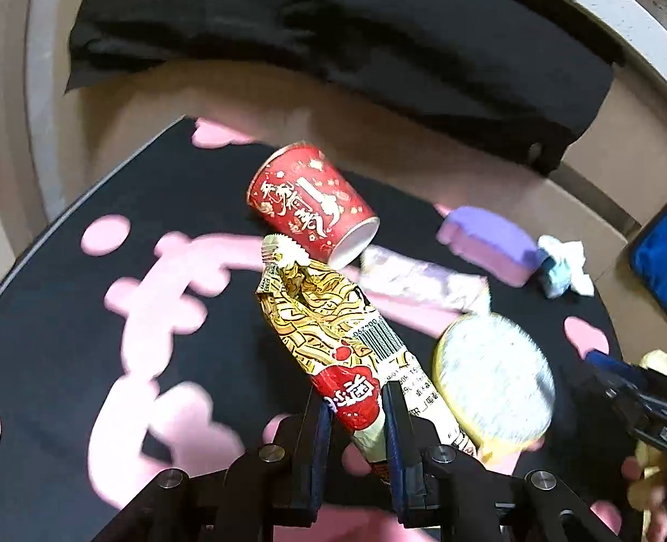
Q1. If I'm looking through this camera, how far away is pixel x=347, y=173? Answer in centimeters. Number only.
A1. 36

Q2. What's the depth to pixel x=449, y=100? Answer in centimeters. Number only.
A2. 25

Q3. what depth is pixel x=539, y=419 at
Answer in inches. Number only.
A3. 7

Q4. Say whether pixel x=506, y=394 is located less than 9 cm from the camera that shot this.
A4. no

